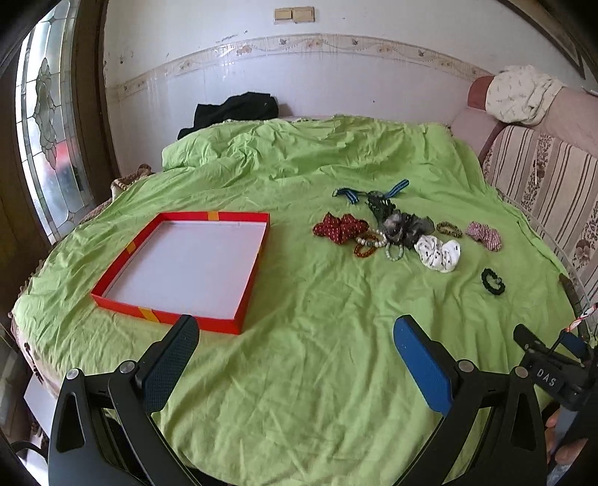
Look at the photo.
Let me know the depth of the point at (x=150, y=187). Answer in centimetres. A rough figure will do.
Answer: about 61 cm
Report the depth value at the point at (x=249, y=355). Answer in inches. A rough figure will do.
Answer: about 9 in
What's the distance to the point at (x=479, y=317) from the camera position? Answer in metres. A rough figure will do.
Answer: about 0.24 m
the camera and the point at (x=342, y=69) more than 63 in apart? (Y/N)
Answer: N
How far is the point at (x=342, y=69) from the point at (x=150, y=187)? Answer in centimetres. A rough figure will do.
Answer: about 86 cm
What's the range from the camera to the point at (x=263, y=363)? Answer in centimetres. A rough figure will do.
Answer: about 22 cm
